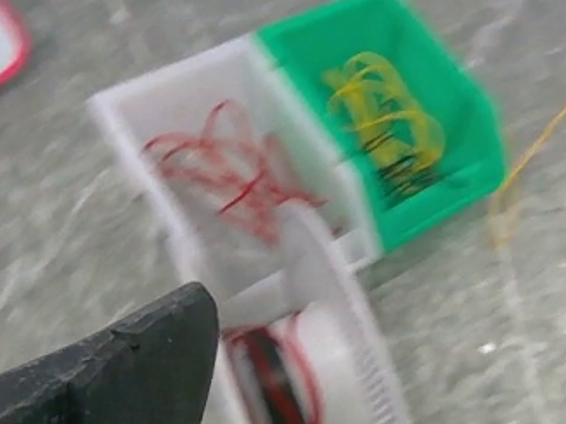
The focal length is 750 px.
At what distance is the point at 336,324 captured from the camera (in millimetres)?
374

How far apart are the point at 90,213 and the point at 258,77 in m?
0.15

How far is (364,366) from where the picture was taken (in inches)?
13.50

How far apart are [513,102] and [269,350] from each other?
1.195ft

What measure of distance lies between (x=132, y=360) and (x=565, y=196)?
53.6 cm

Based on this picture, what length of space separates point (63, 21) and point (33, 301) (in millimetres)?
247

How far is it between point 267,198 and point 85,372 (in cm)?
46.2

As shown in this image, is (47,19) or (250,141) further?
(47,19)

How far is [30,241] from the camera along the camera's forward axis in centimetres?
56.0

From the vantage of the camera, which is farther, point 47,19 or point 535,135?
point 47,19

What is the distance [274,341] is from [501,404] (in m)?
0.21

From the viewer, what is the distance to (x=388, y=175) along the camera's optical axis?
0.58 m

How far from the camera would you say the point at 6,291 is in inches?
21.34

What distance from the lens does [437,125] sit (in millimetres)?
597

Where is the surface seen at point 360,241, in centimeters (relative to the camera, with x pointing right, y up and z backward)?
(5.5, -2.0, -51.4)

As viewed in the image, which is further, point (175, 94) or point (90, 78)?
point (90, 78)

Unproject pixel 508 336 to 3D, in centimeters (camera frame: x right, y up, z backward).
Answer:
(16.4, -9.1, -52.6)

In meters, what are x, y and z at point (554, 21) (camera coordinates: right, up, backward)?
(0.259, 0.183, -0.680)

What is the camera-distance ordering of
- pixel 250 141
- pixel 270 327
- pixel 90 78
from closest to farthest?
pixel 270 327
pixel 250 141
pixel 90 78

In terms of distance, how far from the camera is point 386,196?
0.56 m

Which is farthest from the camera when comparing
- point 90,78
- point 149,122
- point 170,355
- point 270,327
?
point 90,78

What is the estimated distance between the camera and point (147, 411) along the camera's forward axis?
4.69 inches

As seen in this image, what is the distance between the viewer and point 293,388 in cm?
36.8
